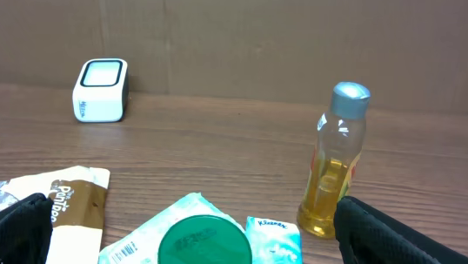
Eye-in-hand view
To get my fingers lined up with the packet at pixel (273,236), which way and how far do I move sideways? Use centimetres.
right 7.0 centimeters
By how much, and which way, is the green-lidded jar at pixel (203,240) off to the side of the gripper? Use centimetres.
right 0.2 centimeters
Would the gripper still be short of the green-lidded jar at pixel (203,240) after advancing 3 centimeters in the direction it points? Reply YES or NO.
YES
Would the packet at pixel (273,236) remain out ahead of the end effector after it moves 20 centimeters forward? Reply YES or NO.
NO
What up/down adjustment of the end effector, in its own frame, centers it on the green-lidded jar at pixel (203,240)? Use centimetres.
down 9.0 centimeters
In the image seen by the wrist camera, must the arm shift upward or downward to aim at the packet at pixel (273,236)?
down
